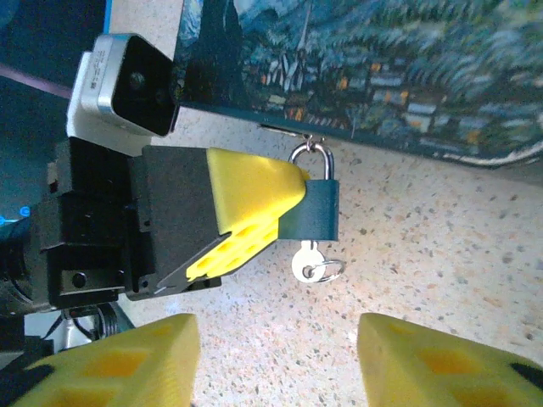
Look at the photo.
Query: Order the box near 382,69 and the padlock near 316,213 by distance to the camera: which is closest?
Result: The box.
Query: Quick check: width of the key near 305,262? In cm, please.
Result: 1.3 cm.
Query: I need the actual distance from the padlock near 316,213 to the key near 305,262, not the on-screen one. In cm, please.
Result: 2.2 cm.
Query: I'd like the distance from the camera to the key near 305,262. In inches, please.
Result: 5.5 in.
